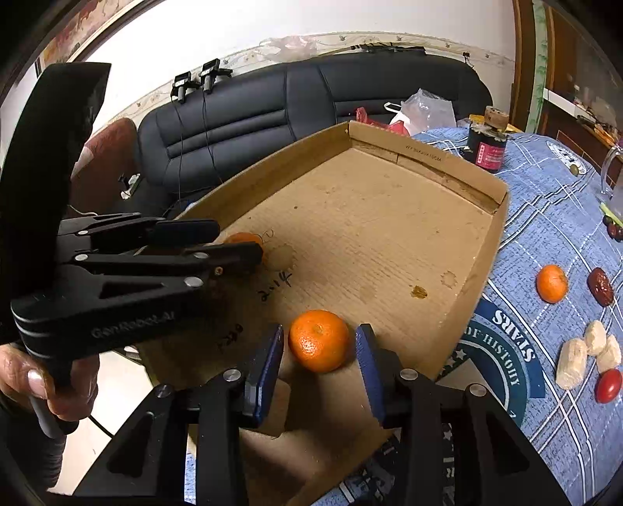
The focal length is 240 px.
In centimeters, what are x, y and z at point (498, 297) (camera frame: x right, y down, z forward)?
(14.0, 2.3, 14.6)

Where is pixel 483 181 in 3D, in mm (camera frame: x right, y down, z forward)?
(162, -84, 183)

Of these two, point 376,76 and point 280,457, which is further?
point 376,76

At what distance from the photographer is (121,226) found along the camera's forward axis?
112mm

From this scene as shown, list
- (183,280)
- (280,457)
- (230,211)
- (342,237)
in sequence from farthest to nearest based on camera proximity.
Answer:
(230,211), (342,237), (280,457), (183,280)

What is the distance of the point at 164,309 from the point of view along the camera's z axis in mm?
68

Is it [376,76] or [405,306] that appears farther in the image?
[376,76]

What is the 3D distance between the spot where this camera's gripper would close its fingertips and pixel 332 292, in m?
0.04

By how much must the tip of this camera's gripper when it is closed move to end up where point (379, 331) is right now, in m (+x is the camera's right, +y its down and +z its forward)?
(0.037, 0.003, 0.012)

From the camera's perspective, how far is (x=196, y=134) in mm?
861

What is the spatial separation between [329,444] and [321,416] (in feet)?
0.06

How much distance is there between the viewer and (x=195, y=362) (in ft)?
0.45

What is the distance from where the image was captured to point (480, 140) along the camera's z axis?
0.22 metres

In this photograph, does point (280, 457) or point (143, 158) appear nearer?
point (280, 457)

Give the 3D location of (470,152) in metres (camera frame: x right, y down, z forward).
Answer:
(0.204, -0.154, 0.245)

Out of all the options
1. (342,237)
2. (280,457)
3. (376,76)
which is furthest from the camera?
(376,76)

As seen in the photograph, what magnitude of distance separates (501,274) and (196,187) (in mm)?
1167

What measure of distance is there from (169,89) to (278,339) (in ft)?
4.79

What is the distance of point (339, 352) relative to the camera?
0.381 ft

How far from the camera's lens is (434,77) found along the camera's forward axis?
743 millimetres

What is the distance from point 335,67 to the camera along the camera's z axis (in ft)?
2.46

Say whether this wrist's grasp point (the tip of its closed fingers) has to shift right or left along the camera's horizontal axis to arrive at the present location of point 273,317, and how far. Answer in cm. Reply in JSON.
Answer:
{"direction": "left", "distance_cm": 2.9}

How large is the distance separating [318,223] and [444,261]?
107 millimetres

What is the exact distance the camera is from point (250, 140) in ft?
2.94

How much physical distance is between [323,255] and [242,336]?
0.08m

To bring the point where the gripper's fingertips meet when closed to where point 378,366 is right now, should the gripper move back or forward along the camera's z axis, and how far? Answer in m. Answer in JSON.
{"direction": "back", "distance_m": 0.046}

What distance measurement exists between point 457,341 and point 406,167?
21.1 centimetres
